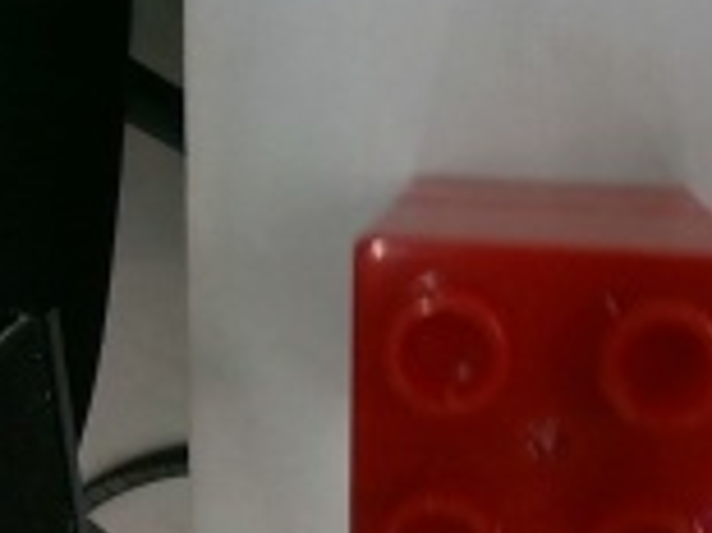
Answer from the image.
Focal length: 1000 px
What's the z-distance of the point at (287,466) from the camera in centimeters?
Approximately 12.0 cm.
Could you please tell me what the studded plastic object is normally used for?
It is normally used as a toy for building things by joining it to other pieces.
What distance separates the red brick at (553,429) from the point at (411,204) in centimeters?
My estimate is 2.8 cm.
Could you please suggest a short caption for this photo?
Close-up on a pale surface
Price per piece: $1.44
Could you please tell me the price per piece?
$1.44
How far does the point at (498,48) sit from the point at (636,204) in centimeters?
It comes to 2.3 cm.
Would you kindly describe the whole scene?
A shiny red toy brick with round studs sits at the lower right, cut off by the edges of the photo. It rests on a plain, pale grey-white surface. Along the left side are dark, black shapes, with a curved dark strip near the bottom.
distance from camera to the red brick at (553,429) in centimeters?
7.6 cm, roughly.
